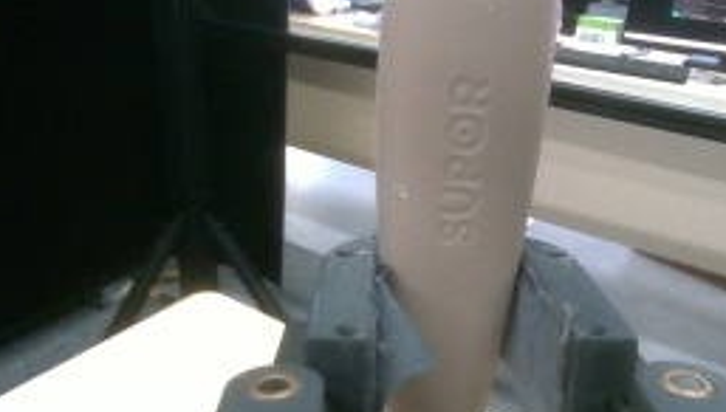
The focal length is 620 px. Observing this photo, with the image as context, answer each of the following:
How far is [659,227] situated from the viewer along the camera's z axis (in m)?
1.574

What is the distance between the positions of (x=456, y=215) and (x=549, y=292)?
0.017m

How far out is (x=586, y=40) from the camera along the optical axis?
198.6 cm

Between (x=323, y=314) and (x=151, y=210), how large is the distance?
65.34 inches

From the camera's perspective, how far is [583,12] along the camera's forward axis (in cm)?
214.4

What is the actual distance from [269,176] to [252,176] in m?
0.050

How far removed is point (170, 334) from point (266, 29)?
92.6cm

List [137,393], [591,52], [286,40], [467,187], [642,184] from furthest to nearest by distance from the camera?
[591,52], [642,184], [286,40], [137,393], [467,187]

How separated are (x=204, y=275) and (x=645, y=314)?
1.423 m

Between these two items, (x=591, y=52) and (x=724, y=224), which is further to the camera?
(x=591, y=52)

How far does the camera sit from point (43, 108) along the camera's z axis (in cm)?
133.2

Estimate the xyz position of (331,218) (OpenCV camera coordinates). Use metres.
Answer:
(-0.123, 0.054, 2.491)

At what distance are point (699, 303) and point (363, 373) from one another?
2.341 meters

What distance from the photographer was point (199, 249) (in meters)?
1.712

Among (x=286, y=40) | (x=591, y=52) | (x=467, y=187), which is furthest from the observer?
(x=591, y=52)

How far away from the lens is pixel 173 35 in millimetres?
1457

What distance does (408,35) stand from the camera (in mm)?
83

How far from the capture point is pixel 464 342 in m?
0.096

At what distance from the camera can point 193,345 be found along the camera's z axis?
1.986 feet

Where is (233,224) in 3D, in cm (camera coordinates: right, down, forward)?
(-35.4, 5.2, 170.1)

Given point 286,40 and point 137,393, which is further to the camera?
point 286,40

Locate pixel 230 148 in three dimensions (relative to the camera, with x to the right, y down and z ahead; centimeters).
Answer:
(-33.8, -14.6, 160.1)

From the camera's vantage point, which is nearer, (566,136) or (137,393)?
(137,393)
